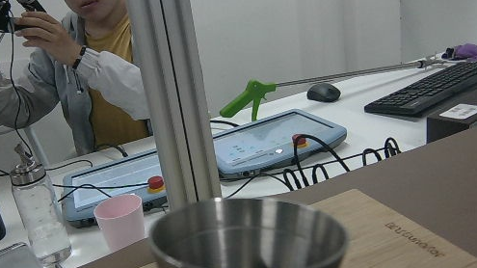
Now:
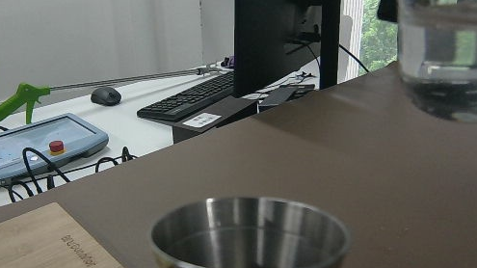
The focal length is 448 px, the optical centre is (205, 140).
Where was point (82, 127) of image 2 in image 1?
[315, 122]
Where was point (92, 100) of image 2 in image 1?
[309, 97]
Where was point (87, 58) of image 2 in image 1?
[272, 61]
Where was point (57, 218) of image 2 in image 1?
[367, 204]
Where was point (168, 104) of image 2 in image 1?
[400, 98]
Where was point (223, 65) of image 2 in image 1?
[445, 56]
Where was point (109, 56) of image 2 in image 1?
[293, 58]
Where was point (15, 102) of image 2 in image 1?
[246, 98]
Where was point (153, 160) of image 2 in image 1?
[439, 150]
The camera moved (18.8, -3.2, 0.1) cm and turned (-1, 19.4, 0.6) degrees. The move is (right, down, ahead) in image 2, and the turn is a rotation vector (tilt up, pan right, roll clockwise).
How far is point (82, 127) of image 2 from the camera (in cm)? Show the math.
Match in image 1: (315, 122)
Lens distortion: small
Corrected for the turn = (315, 122) rotated by (1, -19.4, -0.6) degrees = (161, 114)
Parallax in x = 161 − 82 = 79 px
Pixels from centre = 161 − 205 = -44 px
Depth = (focal length × move right − pixels from centre × move ahead) ÷ parallax = (448 × 18.8 − (-44) × 0.1) ÷ 79 = (8422.4 − (-4.4)) ÷ 79 = 8426.8 ÷ 79 = 106.7 cm
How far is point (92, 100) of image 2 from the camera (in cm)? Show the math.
Match in image 1: (309, 97)
Lens distortion: small
Corrected for the turn = (309, 97) rotated by (1, -19.4, -0.6) degrees = (155, 90)
Parallax in x = 155 − 92 = 63 px
Pixels from centre = 155 − 205 = -50 px
Depth = (focal length × move right − pixels from centre × move ahead) ÷ parallax = (448 × 18.8 − (-50) × 0.1) ÷ 63 = (8422.4 − (-5)) ÷ 63 = 8427.4 ÷ 63 = 133.8 cm
